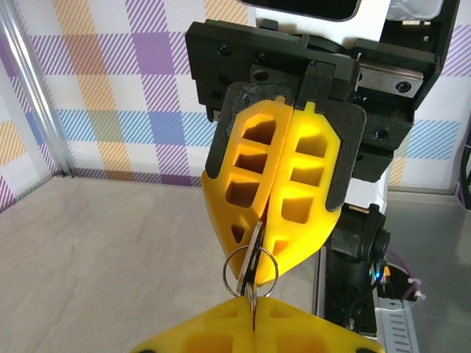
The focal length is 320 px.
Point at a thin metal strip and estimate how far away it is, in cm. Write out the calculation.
Position in the image: (13, 33)
Endpoints: (24, 92), (43, 84)
Span in pixels = √((43 − 24)² + (92 − 84)²) = 21 px
Actual span ≈ 5.0 cm
Distance = focal length × actual span ÷ span in pixels = 320 × 5.0 ÷ 21 = 76.2 cm
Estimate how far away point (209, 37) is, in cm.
12.2
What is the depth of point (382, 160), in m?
0.154
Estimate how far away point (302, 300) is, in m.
0.481
